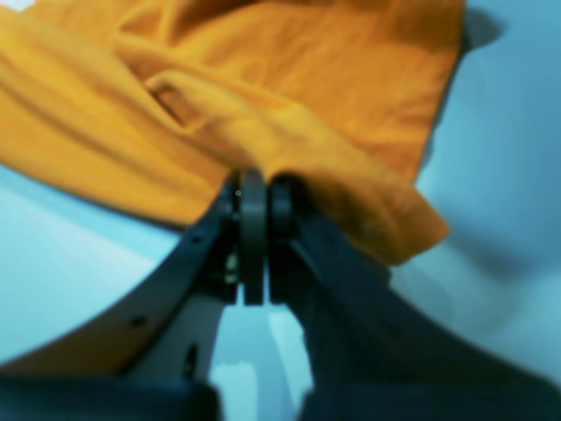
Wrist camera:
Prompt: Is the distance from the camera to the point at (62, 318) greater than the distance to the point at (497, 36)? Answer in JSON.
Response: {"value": true}

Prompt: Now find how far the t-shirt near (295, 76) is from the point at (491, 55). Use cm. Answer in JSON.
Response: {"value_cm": 9.3}

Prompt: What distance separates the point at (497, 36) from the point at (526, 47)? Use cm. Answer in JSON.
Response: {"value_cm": 1.4}

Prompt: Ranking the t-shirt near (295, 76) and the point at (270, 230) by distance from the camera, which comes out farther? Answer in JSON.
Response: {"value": "t-shirt near (295, 76)"}

